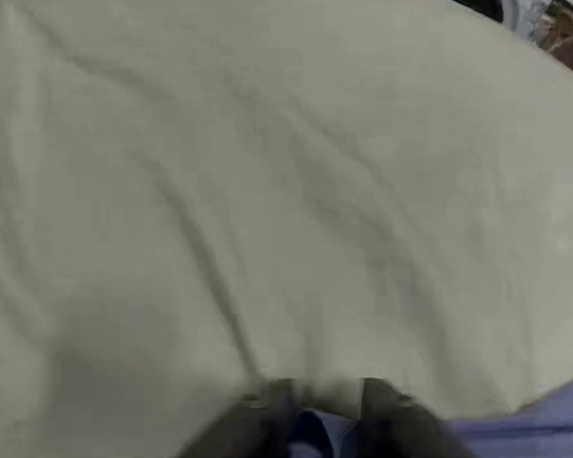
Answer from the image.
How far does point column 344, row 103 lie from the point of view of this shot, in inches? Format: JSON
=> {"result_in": 7.4}
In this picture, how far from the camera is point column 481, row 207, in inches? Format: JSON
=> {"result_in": 6.7}
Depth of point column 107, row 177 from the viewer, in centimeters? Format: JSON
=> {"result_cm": 12.8}
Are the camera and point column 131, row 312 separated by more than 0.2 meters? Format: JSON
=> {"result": false}
